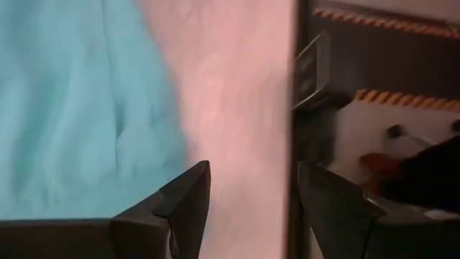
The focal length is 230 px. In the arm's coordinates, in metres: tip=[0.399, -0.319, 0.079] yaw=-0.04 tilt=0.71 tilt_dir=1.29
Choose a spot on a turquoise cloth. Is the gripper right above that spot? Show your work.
Turquoise cloth: at (93, 147)
Spot straight below the gripper: (228, 186)
Offset right in the image ≈ -0.096 m
Offset up in the image ≈ 0.025 m
Image right, in the arm's axes = (cos(yaw), sin(yaw)) = (cos(-0.04), sin(-0.04)) = (0.999, -0.040)
Image up, in the arm's axes = (-sin(yaw), cos(yaw)) = (0.040, 0.999)
Move = offset right × image right + offset up × image up = -0.096 × (0.999, -0.040) + 0.025 × (0.040, 0.999) = (-0.095, 0.029) m
Goal = tip + move = (0.399, -0.319) + (-0.095, 0.029) = (0.304, -0.290) m
Length of the move = √((-0.095)² + 0.029²) = 0.099 m
Lined up (within 0.02 m)? 0.099 ≥ 0.02, so no
